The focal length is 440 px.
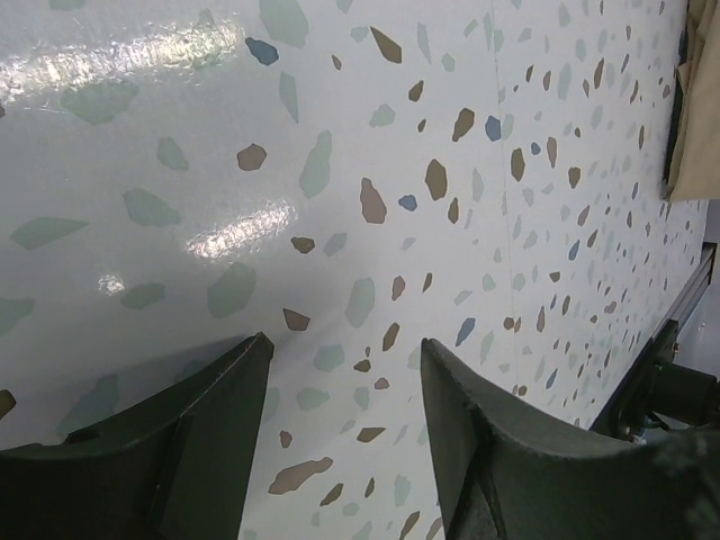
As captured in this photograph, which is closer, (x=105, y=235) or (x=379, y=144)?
(x=105, y=235)

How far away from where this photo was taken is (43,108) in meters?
0.100

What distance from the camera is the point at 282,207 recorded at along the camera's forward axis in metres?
0.148

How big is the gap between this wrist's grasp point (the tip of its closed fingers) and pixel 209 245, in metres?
0.054

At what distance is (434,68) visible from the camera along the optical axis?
0.183 metres

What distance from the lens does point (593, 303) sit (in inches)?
14.68

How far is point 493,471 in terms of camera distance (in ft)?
0.227

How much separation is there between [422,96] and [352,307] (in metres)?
0.092

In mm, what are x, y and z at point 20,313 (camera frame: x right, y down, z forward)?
(-84, 10, 105)

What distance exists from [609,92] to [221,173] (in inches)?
11.59

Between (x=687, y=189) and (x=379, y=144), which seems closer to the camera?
(x=379, y=144)

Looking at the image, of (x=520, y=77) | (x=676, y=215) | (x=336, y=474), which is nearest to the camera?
(x=336, y=474)

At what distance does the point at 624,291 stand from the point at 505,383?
21.7cm

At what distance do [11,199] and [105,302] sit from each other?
0.032 m

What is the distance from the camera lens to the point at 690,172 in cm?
42.3

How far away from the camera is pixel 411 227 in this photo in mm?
194

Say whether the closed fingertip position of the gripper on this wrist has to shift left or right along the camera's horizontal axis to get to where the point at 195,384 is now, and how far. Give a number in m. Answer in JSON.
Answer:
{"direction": "left", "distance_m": 0.031}

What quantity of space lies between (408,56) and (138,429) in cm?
15.9

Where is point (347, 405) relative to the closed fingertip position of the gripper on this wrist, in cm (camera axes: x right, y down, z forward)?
(-0.1, 3.3, 4.2)

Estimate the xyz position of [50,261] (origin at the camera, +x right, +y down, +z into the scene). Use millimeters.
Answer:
(-78, -3, 107)

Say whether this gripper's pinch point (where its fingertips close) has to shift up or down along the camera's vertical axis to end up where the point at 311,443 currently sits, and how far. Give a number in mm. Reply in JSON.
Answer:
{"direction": "down", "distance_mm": 46}

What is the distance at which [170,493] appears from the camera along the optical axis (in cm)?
7.2

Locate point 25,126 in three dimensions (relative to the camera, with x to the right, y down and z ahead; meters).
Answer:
(-0.078, -0.033, 0.098)

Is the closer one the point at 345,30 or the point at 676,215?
the point at 345,30

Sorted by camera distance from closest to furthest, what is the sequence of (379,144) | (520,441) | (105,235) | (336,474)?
(520,441) < (105,235) < (379,144) < (336,474)

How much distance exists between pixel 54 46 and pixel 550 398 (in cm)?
36.9

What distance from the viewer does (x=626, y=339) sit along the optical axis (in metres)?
0.463
